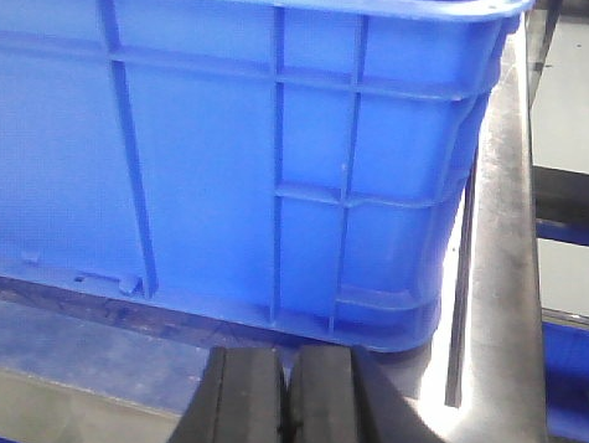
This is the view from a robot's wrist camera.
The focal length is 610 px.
### The spot at [128, 302] or the spot at [21, 106]: which one is farther away from the camera?
spot at [128, 302]

### Depth to the spot at [17, 159], please. (Unit: cm)
29.5

### how much deeper in the frame is the spot at [232, 158] than the spot at [252, 35]
(Unit: cm)
3.7

### how far away is the spot at [232, 158] from the spot at [300, 122]
(Unit: cm)
3.6

### From the camera, how far is the spot at [305, 91], in cm?
23.7

### So how far away from us is the spot at [300, 122] in this picture, in cm?
24.6

